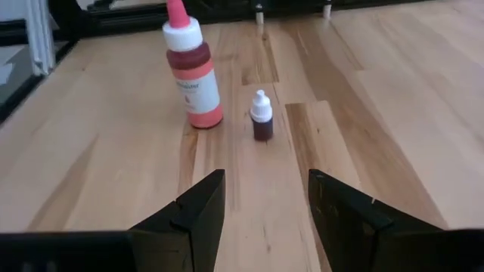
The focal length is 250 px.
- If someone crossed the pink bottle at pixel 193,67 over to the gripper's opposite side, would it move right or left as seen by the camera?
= right
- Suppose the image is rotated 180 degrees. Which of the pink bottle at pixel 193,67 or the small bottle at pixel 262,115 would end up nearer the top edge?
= the small bottle
